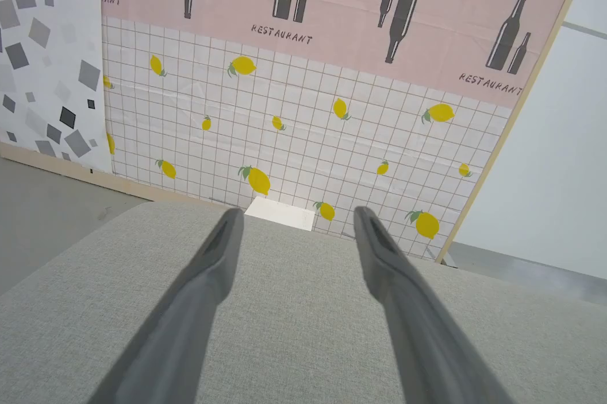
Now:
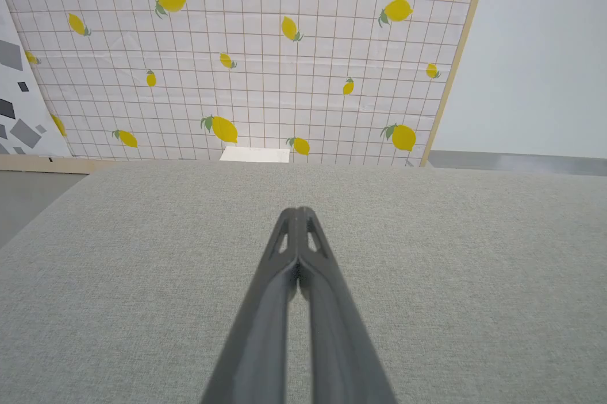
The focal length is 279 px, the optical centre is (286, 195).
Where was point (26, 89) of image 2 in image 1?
[93, 107]
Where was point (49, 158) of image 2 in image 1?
[91, 170]
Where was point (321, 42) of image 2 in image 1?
[365, 125]
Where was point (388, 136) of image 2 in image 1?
[412, 220]
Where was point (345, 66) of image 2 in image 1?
[383, 150]
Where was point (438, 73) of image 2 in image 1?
[469, 173]
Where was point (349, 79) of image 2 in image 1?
[385, 161]
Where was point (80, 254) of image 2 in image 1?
[128, 290]
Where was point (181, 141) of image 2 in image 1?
[216, 182]
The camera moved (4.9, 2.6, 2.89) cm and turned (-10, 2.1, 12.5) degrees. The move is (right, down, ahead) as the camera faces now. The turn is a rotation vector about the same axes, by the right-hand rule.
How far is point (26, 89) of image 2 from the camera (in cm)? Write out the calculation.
In image 1: (93, 107)
Lens distortion: too large to triangulate
Depth by eye ~ 87.3 cm
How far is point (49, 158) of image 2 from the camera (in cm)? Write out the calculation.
In image 1: (91, 170)
Lens distortion: too large to triangulate
Depth by eye ~ 104.1 cm
